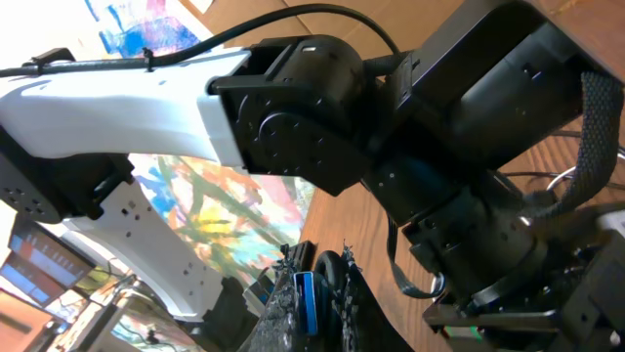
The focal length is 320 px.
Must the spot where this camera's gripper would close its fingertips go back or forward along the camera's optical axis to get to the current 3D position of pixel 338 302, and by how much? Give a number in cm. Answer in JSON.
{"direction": "back", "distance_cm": 2.4}

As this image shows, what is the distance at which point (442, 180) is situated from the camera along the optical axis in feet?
0.529

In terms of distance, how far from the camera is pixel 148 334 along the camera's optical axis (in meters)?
2.230

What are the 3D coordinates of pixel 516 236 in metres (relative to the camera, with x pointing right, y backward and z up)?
(0.107, -0.162, -0.032)

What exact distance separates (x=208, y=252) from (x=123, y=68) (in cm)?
138.2

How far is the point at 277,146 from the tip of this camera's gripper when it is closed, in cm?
7.9

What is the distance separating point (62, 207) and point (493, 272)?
1.049 feet

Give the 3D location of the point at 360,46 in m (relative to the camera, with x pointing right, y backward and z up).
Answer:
(0.117, -0.720, 0.291)

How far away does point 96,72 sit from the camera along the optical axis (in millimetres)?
188

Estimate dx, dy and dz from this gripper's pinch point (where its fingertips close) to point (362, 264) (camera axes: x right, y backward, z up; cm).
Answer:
(8.4, -40.4, -10.7)

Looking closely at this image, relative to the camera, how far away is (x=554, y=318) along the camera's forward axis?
13.1 cm

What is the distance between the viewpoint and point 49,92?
186 mm

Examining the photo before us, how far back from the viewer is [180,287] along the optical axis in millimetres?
382

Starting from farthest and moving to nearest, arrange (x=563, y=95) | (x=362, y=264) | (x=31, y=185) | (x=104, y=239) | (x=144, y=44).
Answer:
(x=144, y=44) > (x=362, y=264) > (x=104, y=239) > (x=31, y=185) > (x=563, y=95)

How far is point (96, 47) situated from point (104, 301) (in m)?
1.145

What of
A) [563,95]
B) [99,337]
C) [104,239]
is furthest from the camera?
[99,337]

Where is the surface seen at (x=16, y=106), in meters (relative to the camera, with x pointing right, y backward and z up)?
(-0.186, -0.199, 0.043)

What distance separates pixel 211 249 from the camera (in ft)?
4.683

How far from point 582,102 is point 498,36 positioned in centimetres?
4.0

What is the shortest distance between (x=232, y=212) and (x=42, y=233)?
30.74 inches

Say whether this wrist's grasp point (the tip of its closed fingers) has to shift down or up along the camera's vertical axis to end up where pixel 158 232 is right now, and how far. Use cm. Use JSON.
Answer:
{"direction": "down", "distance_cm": 3.1}

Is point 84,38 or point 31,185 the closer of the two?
point 31,185

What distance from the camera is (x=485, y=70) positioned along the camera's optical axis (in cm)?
13.1

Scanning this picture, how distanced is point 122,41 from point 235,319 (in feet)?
2.653

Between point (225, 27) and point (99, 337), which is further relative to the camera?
point (99, 337)

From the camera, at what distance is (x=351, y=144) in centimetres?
14.5

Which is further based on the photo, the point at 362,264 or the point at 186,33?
the point at 186,33
